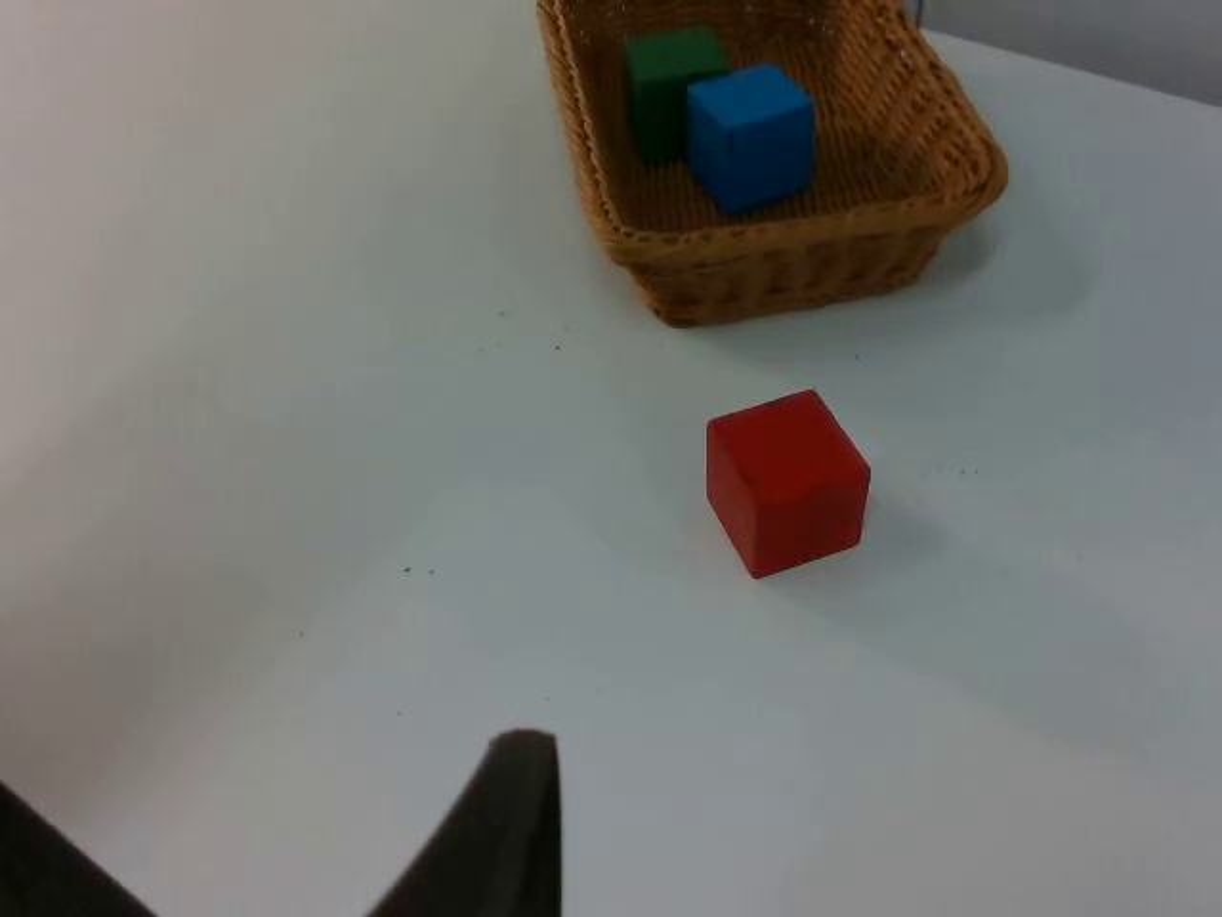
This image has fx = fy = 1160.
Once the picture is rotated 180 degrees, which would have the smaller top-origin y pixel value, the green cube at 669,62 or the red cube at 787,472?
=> the red cube
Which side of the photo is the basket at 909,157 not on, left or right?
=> left
